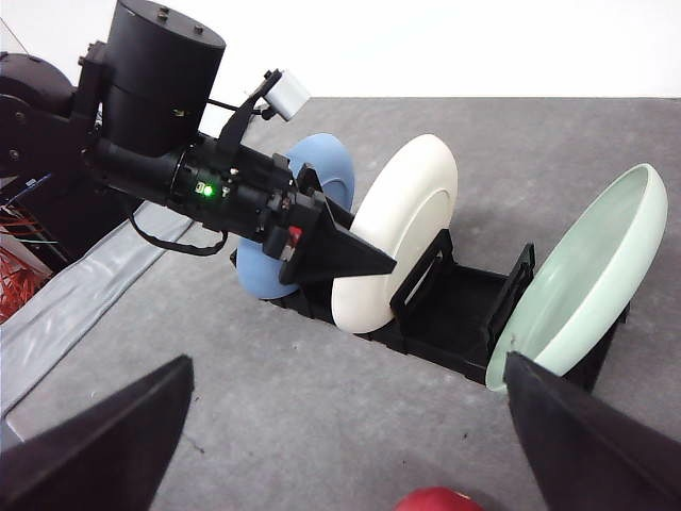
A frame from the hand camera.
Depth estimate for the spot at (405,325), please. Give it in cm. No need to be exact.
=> 47 centimeters
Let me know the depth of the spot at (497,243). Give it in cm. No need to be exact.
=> 55 centimeters
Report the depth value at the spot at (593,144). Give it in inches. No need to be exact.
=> 24 inches
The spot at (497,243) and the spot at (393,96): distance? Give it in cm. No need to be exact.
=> 46 centimeters
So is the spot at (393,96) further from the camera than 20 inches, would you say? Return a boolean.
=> True
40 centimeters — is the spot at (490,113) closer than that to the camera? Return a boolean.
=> False
